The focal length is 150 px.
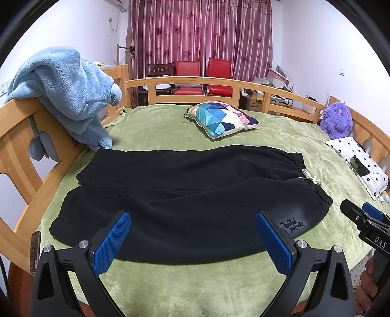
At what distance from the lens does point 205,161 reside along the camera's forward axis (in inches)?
21.28

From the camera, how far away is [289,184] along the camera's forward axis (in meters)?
0.423

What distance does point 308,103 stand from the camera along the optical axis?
39.08 inches

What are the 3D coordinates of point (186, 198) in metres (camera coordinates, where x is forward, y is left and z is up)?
(0.384, 0.017, -0.073)

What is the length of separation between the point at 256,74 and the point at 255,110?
903mm

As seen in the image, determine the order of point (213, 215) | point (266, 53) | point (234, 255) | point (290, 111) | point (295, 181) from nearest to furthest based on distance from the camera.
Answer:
point (234, 255)
point (213, 215)
point (295, 181)
point (290, 111)
point (266, 53)

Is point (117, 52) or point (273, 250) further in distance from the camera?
point (117, 52)

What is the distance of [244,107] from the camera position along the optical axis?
192.5 cm

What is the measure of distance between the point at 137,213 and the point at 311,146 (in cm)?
105.0

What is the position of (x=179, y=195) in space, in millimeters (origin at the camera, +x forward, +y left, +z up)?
(407, 36, -70)

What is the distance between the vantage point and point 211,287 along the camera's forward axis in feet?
0.770

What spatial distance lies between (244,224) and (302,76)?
234.0 cm

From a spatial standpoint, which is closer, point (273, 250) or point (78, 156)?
point (273, 250)

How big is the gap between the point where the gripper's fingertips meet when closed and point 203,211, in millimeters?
237

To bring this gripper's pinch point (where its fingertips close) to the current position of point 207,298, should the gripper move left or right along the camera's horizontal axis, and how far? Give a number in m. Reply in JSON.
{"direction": "right", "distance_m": 0.030}

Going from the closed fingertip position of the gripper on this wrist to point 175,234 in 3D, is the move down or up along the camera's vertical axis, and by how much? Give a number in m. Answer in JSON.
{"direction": "down", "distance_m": 0.110}

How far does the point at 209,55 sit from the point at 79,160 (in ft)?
7.476

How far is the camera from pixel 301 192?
1.334 ft

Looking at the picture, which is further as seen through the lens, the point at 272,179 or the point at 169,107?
the point at 169,107

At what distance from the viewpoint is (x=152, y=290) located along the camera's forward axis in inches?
8.69

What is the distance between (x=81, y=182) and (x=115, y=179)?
5.50 inches

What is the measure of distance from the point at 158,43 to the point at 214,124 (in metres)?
2.080

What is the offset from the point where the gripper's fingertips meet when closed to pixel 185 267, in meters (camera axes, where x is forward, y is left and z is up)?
(0.140, 0.015, -0.172)

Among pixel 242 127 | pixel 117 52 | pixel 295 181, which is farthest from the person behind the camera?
pixel 117 52

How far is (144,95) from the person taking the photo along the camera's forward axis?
173.9 cm

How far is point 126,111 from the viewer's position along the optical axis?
3.296 feet

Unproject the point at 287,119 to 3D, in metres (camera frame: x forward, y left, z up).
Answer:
(1.063, -0.823, 0.435)
